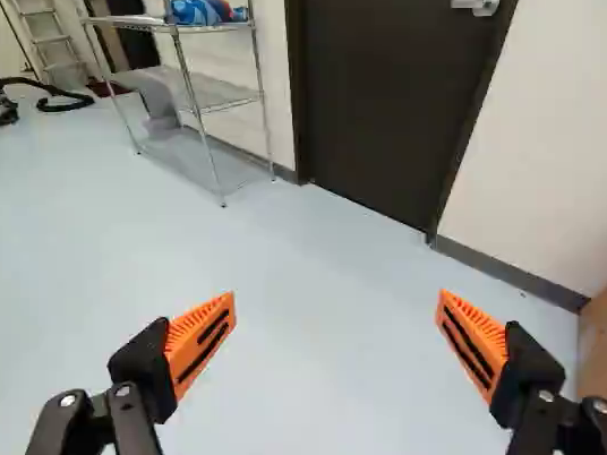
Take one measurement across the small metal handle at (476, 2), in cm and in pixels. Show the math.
Actual span ≈ 15.1 cm
Opposite edges: (451, 2), (499, 2)
Span in the image = 499 - 451 = 48 px
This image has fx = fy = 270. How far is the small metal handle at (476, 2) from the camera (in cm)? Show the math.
Depth = focal length · actual span / span in the image = 270 · 15.1 / 48 = 84.9 cm
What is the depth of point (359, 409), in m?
0.85
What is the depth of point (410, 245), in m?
1.43
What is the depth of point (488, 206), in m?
1.15
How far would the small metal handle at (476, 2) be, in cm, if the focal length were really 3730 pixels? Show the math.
Depth = focal length · actual span / span in the image = 3730 · 15.1 / 48 = 1173.4 cm
